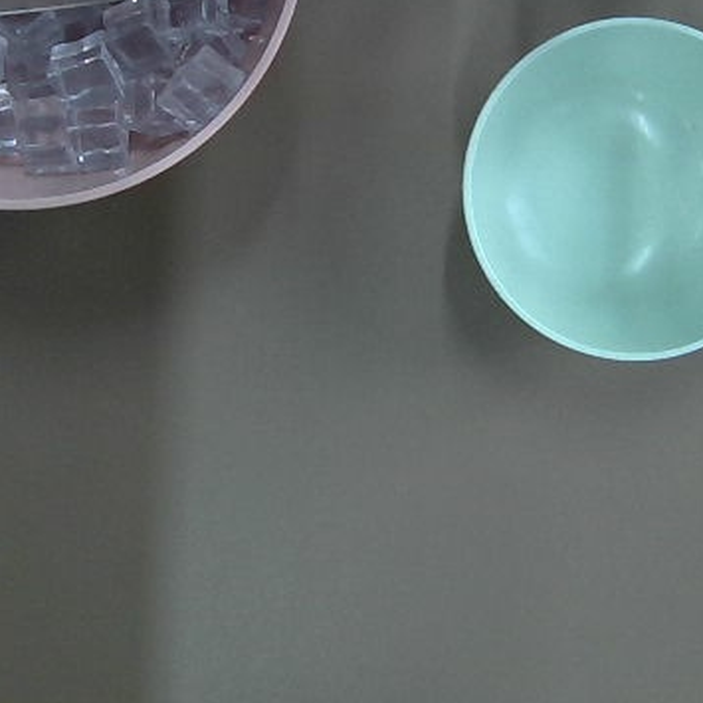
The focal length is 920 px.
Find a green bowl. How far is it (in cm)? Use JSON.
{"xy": [636, 189], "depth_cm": 40.9}
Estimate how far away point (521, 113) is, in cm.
38.8
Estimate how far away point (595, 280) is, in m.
0.41
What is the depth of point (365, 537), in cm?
41.0
